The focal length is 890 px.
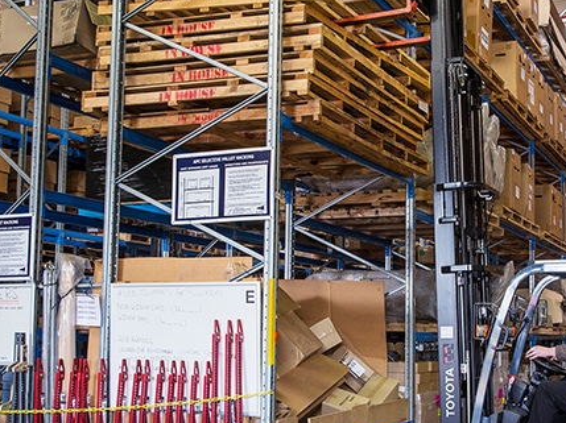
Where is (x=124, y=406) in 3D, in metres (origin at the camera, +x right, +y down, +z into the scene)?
(-0.99, 1.23, 5.72)

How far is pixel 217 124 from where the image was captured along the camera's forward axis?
613 cm

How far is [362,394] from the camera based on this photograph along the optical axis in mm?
7036

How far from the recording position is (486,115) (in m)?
8.77

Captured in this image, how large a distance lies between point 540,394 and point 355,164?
2.92 meters

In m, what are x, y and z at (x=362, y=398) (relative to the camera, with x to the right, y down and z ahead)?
(0.61, 1.44, 6.82)

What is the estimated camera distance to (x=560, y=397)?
17.2 ft

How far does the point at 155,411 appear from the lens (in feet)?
18.3

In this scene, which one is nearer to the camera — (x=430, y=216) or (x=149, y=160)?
(x=149, y=160)

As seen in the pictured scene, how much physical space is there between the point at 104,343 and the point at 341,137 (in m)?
2.14

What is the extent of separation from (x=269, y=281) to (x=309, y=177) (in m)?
3.44

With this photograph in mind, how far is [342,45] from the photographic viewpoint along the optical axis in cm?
617

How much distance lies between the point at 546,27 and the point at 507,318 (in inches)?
295

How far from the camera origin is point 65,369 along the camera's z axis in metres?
6.21

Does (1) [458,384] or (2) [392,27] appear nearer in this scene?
(1) [458,384]

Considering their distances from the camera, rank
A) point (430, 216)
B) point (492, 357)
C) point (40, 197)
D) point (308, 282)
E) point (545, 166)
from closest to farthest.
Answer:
point (492, 357)
point (40, 197)
point (308, 282)
point (430, 216)
point (545, 166)

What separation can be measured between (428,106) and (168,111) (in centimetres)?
352

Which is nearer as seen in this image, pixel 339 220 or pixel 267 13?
pixel 267 13

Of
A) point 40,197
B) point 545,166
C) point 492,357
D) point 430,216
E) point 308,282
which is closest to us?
point 492,357

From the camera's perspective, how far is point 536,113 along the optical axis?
1035 cm

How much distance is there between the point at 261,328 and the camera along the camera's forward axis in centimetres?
536

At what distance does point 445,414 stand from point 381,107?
2.54 m

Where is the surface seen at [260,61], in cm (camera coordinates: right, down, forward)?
(-14, -99, 597)
